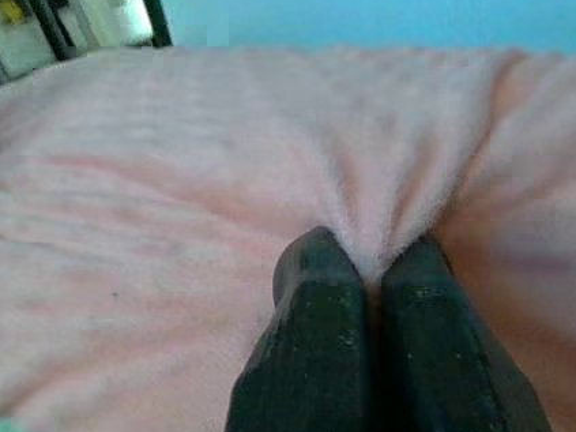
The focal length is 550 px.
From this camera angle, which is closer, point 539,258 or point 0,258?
point 539,258

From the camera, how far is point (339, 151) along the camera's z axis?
11.6 centimetres

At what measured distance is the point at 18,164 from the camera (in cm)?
18.6

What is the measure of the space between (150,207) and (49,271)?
0.096 ft

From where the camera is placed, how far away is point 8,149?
197mm

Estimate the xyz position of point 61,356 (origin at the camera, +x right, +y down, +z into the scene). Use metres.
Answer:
(-0.048, 0.030, 0.121)

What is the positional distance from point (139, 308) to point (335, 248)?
0.055 metres

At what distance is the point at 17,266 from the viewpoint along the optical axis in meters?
0.148

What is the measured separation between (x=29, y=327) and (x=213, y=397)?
55mm

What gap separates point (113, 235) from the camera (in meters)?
0.141

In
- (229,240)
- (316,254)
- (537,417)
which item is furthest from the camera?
(229,240)

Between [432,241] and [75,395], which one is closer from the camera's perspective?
[432,241]

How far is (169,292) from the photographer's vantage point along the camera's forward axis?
0.398ft

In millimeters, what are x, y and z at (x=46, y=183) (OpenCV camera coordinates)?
(-72, -10, 170)

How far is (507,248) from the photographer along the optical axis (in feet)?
0.349

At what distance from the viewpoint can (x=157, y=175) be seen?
150mm

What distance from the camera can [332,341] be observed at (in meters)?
0.064

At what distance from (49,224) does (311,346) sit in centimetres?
11.6

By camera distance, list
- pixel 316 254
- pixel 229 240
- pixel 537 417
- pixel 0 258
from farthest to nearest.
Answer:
pixel 0 258
pixel 229 240
pixel 316 254
pixel 537 417

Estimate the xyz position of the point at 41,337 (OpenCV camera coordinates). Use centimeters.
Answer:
(-5.5, 2.7, 12.7)

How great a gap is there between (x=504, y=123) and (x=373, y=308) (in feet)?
0.238

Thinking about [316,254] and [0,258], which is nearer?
[316,254]

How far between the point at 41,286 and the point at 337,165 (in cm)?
8.0
